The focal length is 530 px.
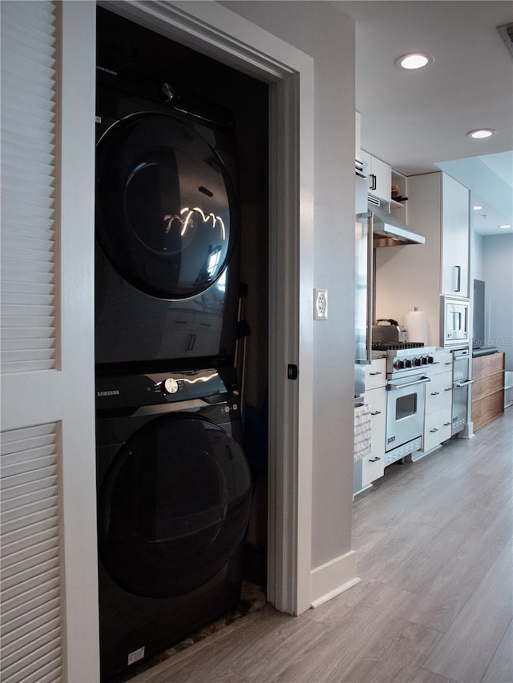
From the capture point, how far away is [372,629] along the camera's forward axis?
187 cm

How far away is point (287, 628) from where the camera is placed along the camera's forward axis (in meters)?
1.87

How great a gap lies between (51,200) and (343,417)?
4.69 ft

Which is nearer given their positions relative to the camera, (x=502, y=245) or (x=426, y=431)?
(x=426, y=431)

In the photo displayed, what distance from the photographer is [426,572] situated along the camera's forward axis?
91.9 inches

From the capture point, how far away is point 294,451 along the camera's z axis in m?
1.94

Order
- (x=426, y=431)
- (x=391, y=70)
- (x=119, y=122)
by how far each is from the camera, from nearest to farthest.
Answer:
(x=119, y=122) < (x=391, y=70) < (x=426, y=431)

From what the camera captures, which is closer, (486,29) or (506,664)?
(506,664)

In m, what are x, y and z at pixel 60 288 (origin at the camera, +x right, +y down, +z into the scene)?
(-0.45, -0.12, 1.20)

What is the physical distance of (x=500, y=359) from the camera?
6379 millimetres

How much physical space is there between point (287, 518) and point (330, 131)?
1492 millimetres

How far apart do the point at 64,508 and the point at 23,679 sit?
37 centimetres

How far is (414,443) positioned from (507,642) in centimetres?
230

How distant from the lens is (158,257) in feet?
5.19

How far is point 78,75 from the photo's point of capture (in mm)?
1216

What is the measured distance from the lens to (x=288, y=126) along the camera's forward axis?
1.90 meters

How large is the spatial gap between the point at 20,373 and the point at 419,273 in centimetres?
404

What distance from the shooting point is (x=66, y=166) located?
47.3 inches

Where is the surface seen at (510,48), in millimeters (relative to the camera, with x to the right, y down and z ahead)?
(1162, -1344, 2414)

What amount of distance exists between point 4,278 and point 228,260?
0.85 meters

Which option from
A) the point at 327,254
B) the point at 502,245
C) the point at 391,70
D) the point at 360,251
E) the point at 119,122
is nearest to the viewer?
the point at 119,122

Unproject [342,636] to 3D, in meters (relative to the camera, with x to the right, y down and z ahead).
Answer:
(0.30, 1.02, 1.83)

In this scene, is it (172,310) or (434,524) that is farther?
(434,524)
